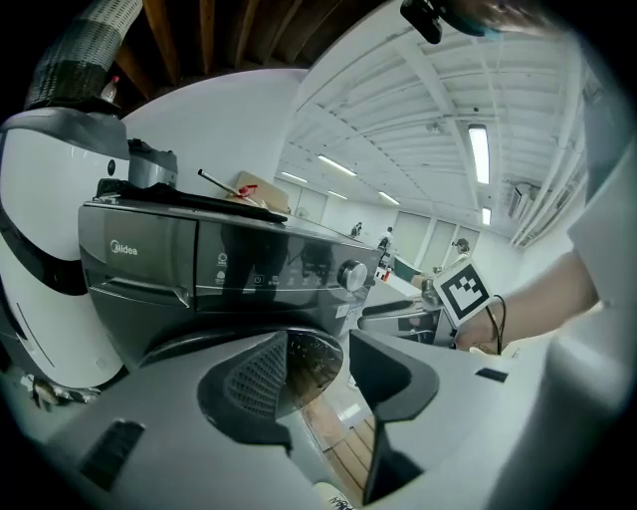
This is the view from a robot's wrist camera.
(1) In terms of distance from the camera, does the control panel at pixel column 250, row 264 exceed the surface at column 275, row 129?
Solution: No.
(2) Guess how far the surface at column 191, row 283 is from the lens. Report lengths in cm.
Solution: 16.4 cm.
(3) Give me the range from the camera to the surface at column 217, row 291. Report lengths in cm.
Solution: 18.5 cm.
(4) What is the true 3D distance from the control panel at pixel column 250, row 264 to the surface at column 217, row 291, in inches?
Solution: 2.4 in.
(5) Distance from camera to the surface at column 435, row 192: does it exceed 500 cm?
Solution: No.
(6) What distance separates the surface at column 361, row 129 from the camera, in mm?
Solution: 2164 mm.
